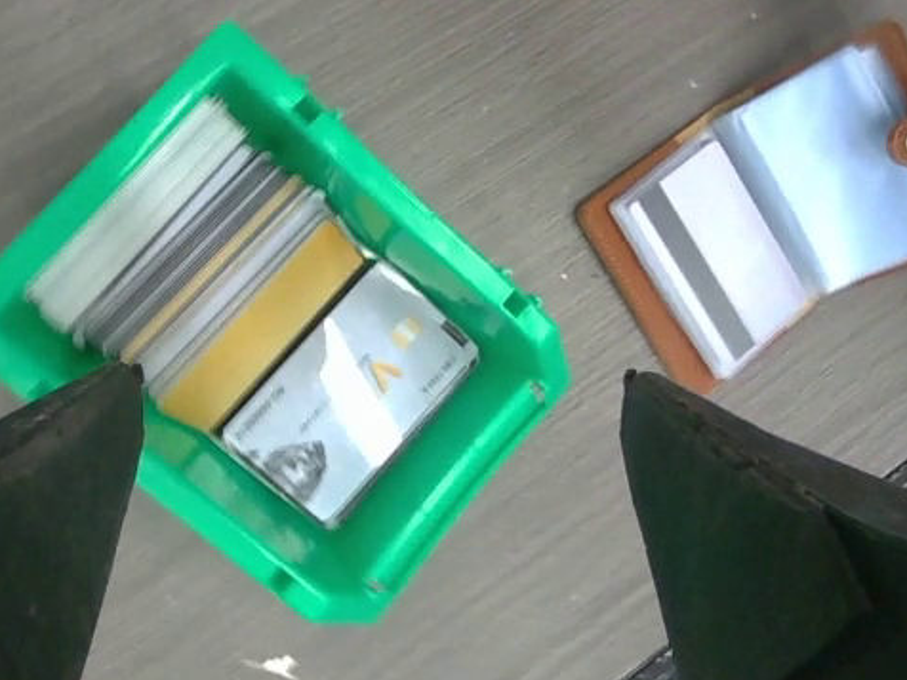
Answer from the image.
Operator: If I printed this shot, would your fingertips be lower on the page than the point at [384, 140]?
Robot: yes
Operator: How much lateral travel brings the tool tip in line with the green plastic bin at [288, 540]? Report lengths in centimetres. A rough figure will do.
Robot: left: 3
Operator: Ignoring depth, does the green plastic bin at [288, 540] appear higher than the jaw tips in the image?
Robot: no
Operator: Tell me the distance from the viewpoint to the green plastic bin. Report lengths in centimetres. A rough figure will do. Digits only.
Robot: 27
